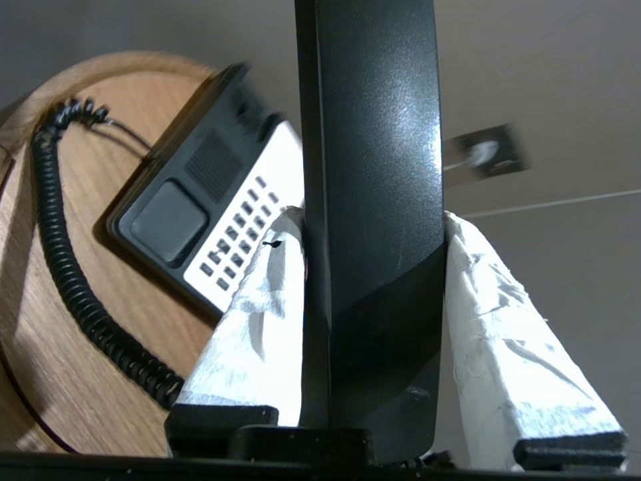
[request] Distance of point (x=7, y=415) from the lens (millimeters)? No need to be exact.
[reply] 283 millimeters
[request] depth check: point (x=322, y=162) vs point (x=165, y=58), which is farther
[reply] point (x=165, y=58)
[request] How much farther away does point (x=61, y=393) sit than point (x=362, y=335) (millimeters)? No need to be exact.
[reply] 219 millimeters
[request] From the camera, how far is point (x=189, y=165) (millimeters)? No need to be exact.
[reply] 379 millimeters
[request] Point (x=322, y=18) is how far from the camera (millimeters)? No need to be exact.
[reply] 91 millimeters
